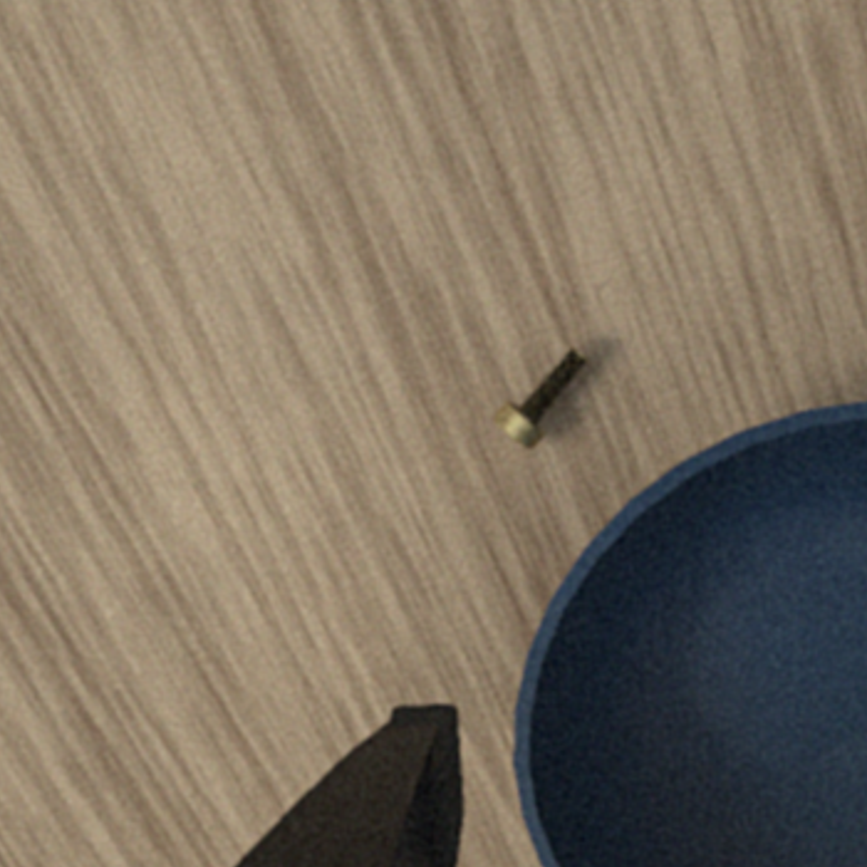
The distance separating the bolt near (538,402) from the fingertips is 9.2 cm.
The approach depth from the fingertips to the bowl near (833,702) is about 8.1 cm.
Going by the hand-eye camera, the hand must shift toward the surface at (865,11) up.
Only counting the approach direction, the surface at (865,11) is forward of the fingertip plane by 9.0 cm.
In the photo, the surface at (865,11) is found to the right of the gripper.
